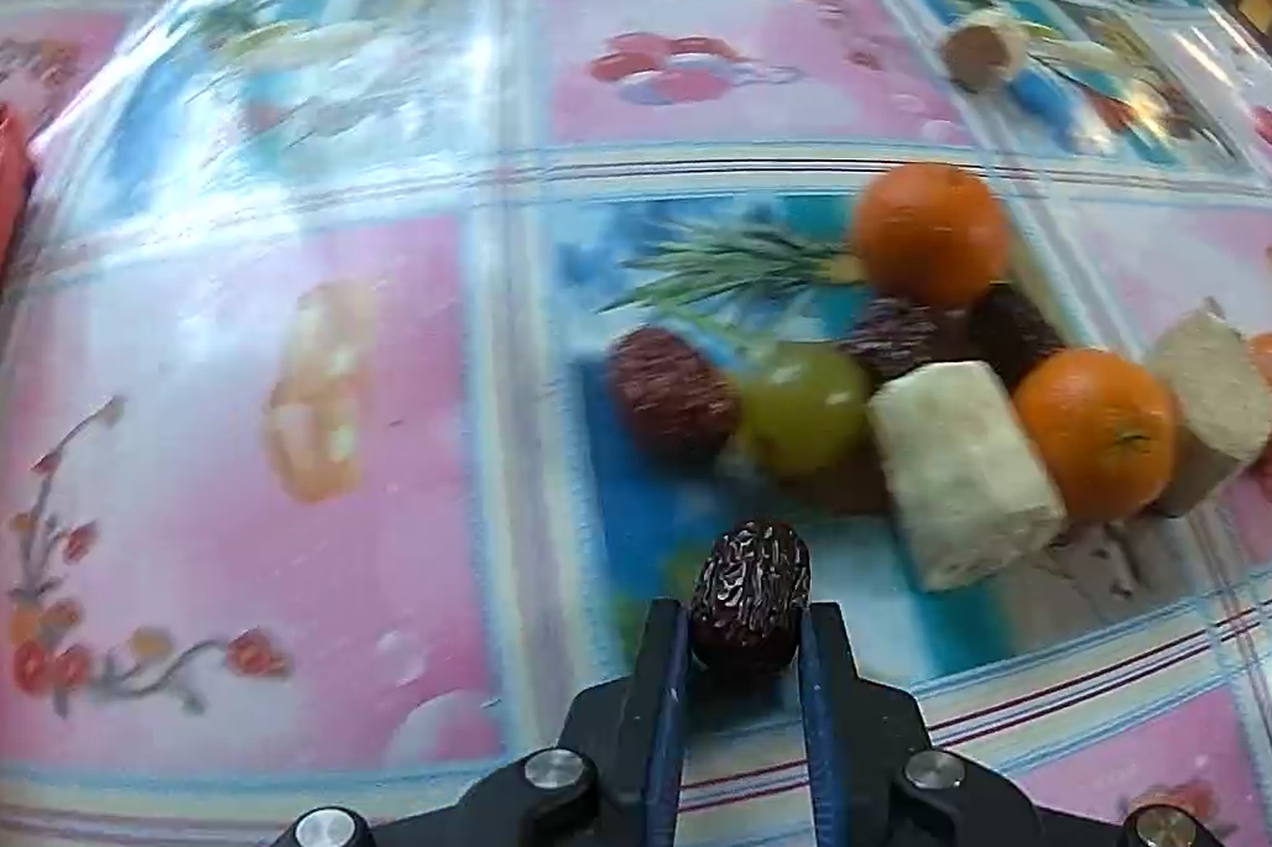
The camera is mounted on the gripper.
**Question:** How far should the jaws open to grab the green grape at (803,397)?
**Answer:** 2.3 centimetres

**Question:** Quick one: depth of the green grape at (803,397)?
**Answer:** 13.8 centimetres

